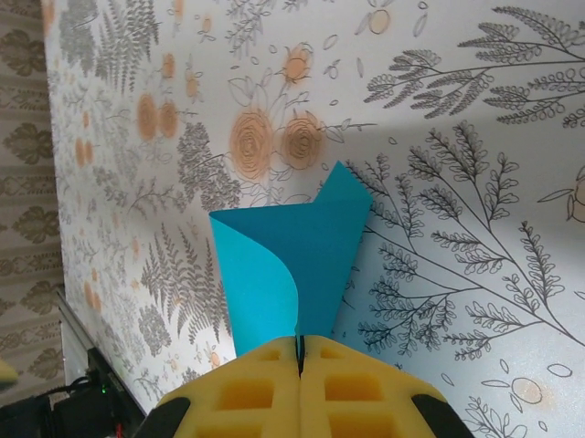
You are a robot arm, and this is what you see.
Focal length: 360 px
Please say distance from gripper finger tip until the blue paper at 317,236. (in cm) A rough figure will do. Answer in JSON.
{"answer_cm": 5}
